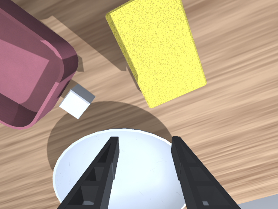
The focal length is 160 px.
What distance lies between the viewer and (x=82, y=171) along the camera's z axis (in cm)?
24.4

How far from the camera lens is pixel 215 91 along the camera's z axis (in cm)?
21.3

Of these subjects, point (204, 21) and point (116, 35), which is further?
point (204, 21)

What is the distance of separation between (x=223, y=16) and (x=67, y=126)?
0.800 feet

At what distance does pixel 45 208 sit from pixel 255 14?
443 millimetres

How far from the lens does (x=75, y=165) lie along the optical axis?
0.758 feet

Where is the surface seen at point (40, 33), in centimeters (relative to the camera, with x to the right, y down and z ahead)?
(-9.5, -6.9, 15.2)

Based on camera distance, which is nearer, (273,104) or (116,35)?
(116,35)

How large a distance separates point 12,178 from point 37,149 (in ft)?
0.269

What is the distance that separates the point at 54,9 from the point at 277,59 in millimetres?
269

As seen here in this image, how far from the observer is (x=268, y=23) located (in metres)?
0.182

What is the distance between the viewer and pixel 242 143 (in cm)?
24.6

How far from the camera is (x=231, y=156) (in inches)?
10.07

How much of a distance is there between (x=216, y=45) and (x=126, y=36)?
111 millimetres

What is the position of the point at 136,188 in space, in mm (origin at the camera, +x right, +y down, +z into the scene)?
(-4, 144, 273)

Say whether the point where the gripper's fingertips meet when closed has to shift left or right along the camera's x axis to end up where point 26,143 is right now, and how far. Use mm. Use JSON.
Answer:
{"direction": "left", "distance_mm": 176}

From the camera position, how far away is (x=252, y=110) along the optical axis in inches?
8.83

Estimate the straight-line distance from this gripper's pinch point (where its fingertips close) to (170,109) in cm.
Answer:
11.4

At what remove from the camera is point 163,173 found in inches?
10.00

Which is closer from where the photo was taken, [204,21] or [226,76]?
[204,21]

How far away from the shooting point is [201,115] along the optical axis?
226 mm

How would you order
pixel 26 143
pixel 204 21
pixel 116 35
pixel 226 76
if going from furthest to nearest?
pixel 26 143 > pixel 226 76 > pixel 204 21 > pixel 116 35

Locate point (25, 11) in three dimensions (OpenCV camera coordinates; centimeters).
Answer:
(-12.3, -10.1, 17.2)

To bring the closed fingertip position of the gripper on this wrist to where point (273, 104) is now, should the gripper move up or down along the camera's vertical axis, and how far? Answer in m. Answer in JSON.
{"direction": "up", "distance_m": 0.029}

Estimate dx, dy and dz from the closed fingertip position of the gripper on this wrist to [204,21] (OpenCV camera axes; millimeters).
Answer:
(70, -124, 62)

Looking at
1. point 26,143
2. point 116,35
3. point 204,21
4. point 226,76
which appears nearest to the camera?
point 116,35

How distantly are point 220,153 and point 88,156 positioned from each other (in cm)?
20.6
